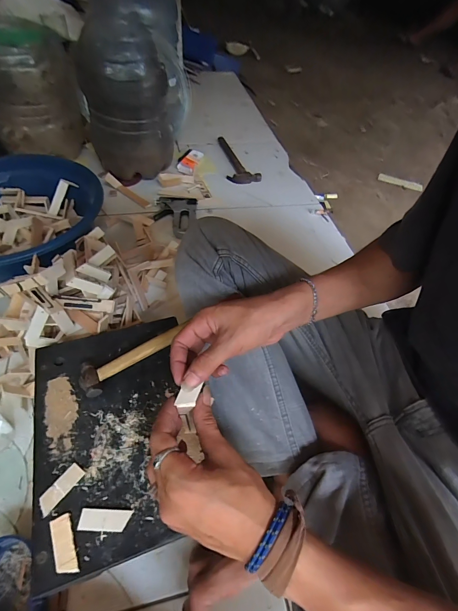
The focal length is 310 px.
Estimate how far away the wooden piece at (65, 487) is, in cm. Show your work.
Edge pixels: (80, 467), (40, 510)
Real size across the view ≈ 6.5 cm
Size in pixels = √((80 - 40)² + (510 - 467)²) = 59 px
Depth = focal length × real size / size in pixels = 310 × 6.5 / 59 = 34.2 cm
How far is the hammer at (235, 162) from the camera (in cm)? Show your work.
Edge pixels: (217, 139), (260, 181)
Real size across the view ≈ 21.1 cm
Size in pixels = √((260 - 217)² + (181 - 139)²) = 60 px
Depth = focal length × real size / size in pixels = 310 × 21.1 / 60 = 109.0 cm
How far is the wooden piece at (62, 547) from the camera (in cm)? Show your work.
Edge pixels: (60, 516), (69, 573)
Real size across the view ≈ 5.9 cm
Size in pixels = √((69 - 60)² + (573 - 516)²) = 58 px
Depth = focal length × real size / size in pixels = 310 × 5.9 / 58 = 31.5 cm
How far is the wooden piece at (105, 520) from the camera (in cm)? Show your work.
Edge pixels: (79, 519), (128, 521)
Real size across the view ≈ 5.3 cm
Size in pixels = √((128 - 79)² + (521 - 519)²) = 49 px
Depth = focal length × real size / size in pixels = 310 × 5.3 / 49 = 33.5 cm
